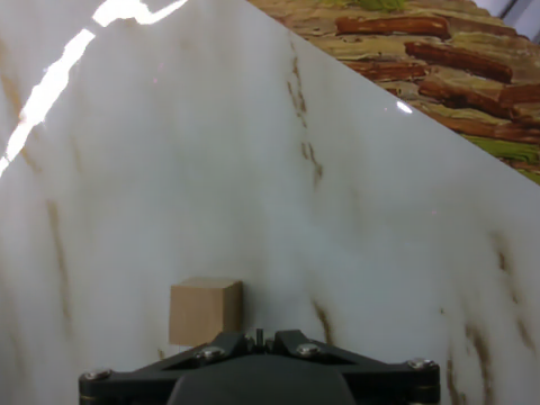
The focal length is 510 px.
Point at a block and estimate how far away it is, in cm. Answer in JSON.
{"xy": [205, 312], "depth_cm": 25.9}
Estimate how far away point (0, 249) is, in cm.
32.5
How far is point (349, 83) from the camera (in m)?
0.279
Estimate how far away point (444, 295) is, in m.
0.263
